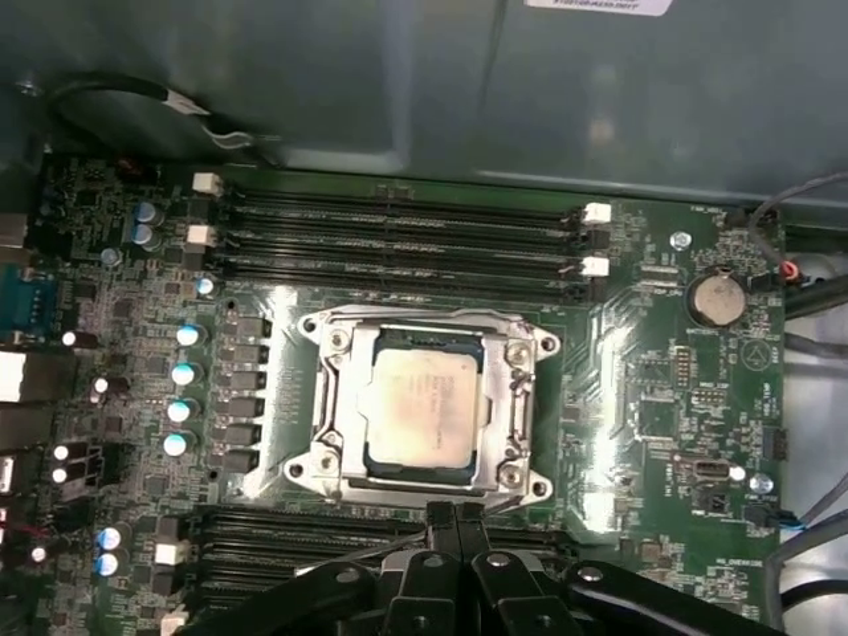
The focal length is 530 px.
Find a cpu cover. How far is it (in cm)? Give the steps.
Position in the image: (342, 399)
Edge pixels: (415, 508), (425, 311)
Apparent size = sqrt((425 - 415)^2 + (508 - 311)^2) = 197 px
Real size ≈ 7.6 cm
Depth = focal length * real size / apparent size = 530 * 7.6 / 197 = 20.4 cm
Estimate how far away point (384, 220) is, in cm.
21.0
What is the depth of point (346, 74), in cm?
14.9
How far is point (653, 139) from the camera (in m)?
0.169
